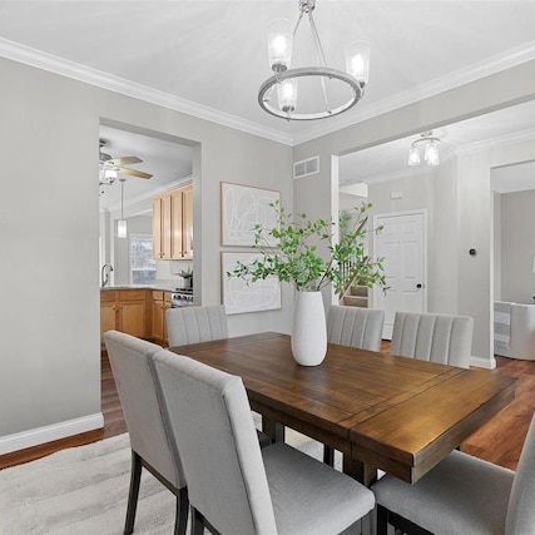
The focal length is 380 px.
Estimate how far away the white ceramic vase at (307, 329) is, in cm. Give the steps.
Endpoints: (309, 291), (309, 367)
True size ~ 35.5 cm
Apparent size = 367 - 291 = 76 px
Depth = focal length * true size / apparent size = 380 * 35.5 / 76 = 177.5 cm
